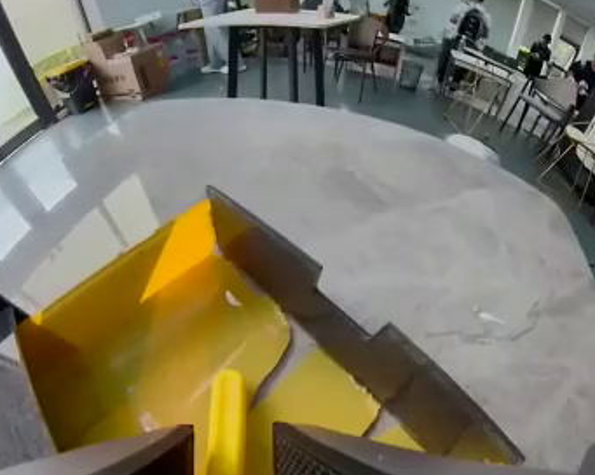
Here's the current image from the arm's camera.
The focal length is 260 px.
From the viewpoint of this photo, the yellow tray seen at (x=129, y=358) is 11.4 cm away.
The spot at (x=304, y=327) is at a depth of 14.4 cm.
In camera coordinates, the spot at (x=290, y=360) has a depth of 13.2 cm.
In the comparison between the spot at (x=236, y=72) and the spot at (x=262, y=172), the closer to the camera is the spot at (x=262, y=172).
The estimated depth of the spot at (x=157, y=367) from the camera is 11.4 cm.
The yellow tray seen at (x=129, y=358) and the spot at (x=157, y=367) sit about 1.8 cm from each other.
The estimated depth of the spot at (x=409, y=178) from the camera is 26.8 cm.
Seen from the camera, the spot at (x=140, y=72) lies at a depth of 218.0 cm.
